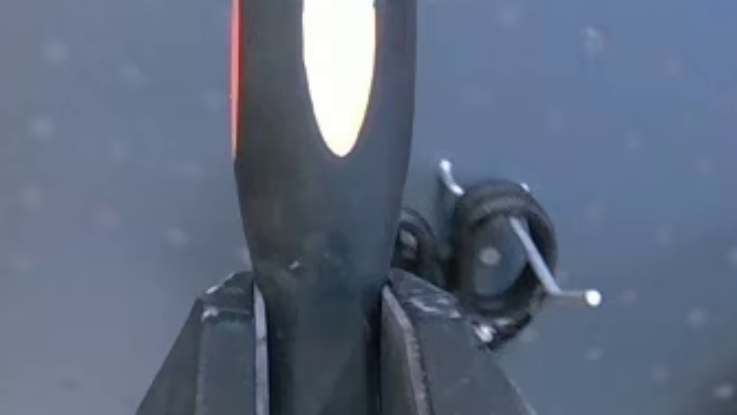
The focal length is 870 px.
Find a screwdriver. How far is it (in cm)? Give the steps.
Position in the image: (316, 146)
Edges: (239, 205), (398, 205)
Apparent span = 398 - 239 = 159 px
True span ≈ 2.1 cm
Distance from the camera = focal length × true span / apparent span = 870 × 2.1 / 159 = 11.5 cm
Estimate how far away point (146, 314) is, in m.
0.295
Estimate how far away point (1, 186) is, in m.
0.277
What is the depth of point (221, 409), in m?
0.094
